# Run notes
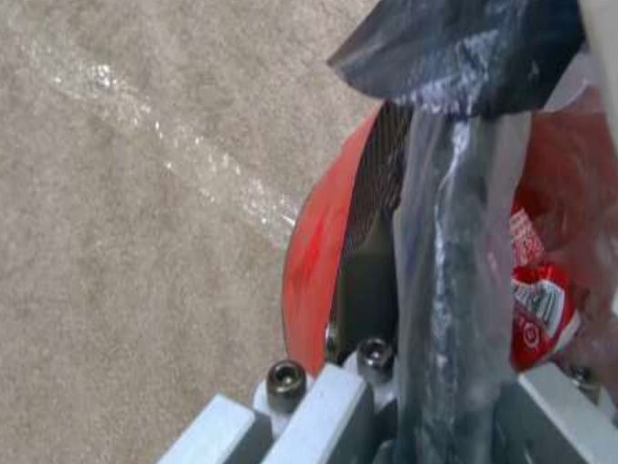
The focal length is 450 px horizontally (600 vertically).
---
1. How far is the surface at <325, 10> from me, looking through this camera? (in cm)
56.0 cm.
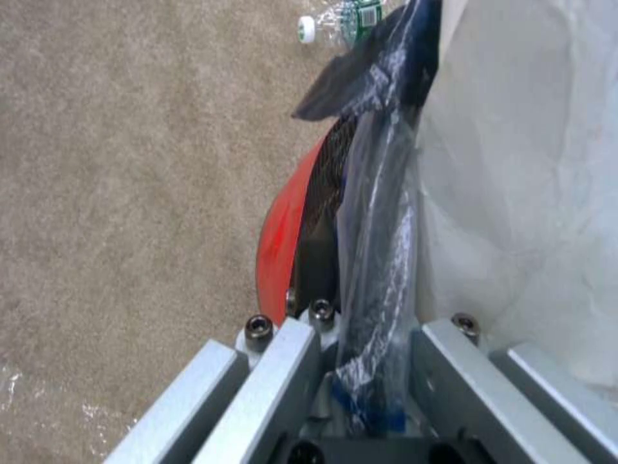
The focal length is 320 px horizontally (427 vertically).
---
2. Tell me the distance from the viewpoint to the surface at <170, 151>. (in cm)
44.5 cm.
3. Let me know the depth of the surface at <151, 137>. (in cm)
44.3 cm.
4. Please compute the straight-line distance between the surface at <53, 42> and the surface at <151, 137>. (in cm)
17.8 cm.
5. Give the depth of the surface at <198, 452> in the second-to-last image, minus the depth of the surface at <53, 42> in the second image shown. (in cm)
-37.3 cm.
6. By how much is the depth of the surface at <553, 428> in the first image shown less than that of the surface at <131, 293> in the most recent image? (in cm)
30.3 cm.
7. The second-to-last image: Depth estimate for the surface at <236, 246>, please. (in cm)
44.4 cm.
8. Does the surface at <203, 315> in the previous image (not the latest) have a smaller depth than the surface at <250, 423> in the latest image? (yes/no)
No.
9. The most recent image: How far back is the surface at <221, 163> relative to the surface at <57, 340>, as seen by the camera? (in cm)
11.7 cm.
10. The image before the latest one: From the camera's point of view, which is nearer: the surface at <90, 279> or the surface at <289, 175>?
The surface at <90, 279>.
